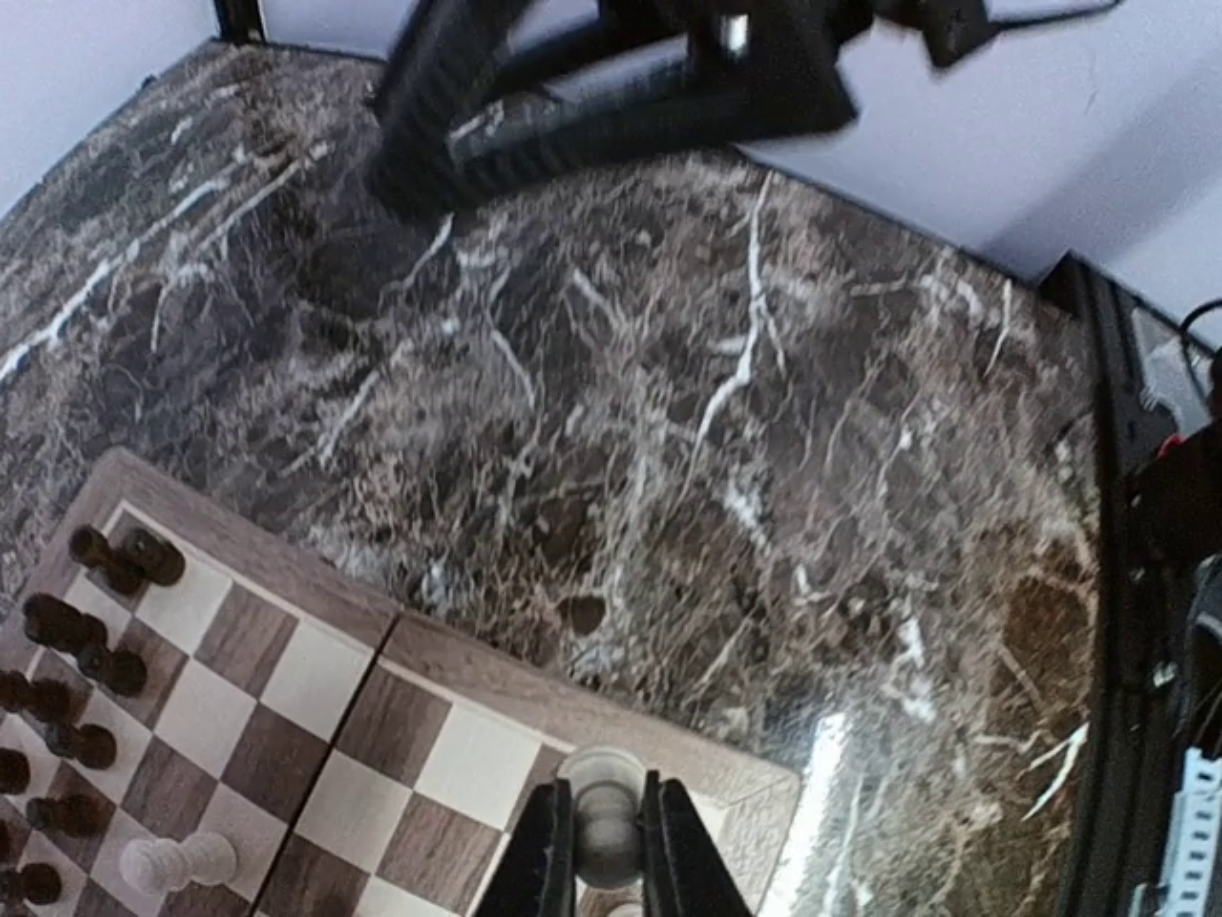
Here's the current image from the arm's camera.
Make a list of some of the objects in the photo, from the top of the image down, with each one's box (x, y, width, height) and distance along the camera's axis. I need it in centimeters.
wooden chessboard: [0, 451, 798, 466], 17.9 cm
dark brown chess piece: [69, 525, 76, 71], 16.7 cm
dark brown chess piece: [118, 527, 67, 59], 18.3 cm
dark brown chess piece: [23, 594, 84, 61], 15.3 cm
dark brown chess piece: [76, 644, 71, 53], 16.8 cm
dark brown chess piece: [46, 724, 70, 46], 15.4 cm

